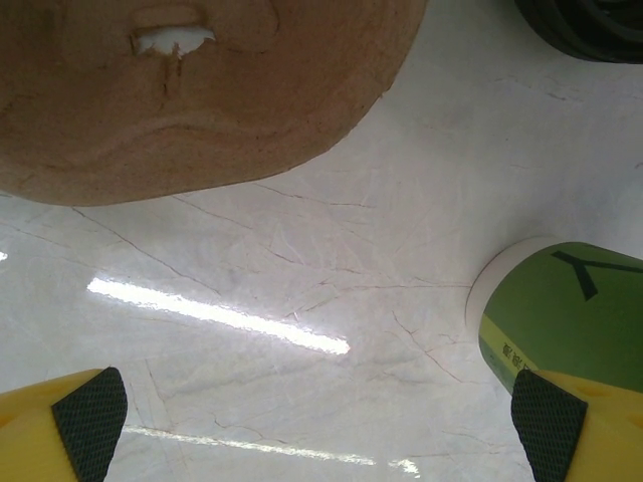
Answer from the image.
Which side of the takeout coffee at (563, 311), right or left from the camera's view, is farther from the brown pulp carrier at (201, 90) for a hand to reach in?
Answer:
right
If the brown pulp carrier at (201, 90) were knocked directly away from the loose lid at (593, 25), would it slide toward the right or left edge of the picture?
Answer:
left
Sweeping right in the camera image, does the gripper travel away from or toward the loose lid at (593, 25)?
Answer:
toward
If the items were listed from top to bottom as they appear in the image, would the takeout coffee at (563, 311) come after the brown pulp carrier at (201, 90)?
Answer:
yes
